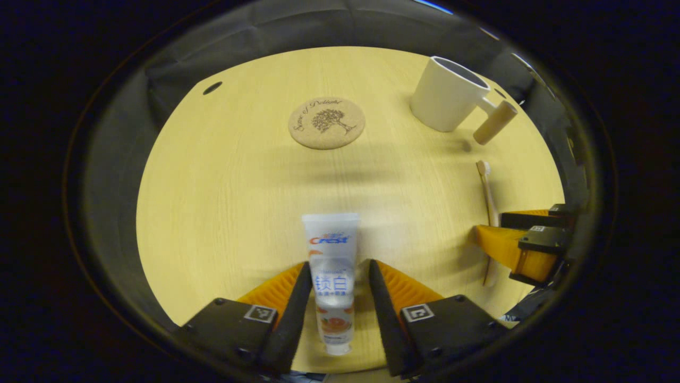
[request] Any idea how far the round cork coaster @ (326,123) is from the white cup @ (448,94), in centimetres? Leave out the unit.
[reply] 15.3
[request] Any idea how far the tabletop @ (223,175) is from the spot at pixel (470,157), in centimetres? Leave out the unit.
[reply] 32.8
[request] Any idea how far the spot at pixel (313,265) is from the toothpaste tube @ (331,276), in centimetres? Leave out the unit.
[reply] 1.8
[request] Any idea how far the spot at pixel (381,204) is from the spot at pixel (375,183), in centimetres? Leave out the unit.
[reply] 2.5
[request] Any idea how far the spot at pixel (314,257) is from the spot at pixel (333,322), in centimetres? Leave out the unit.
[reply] 7.4
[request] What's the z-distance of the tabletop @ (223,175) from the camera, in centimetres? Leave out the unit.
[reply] 17.1
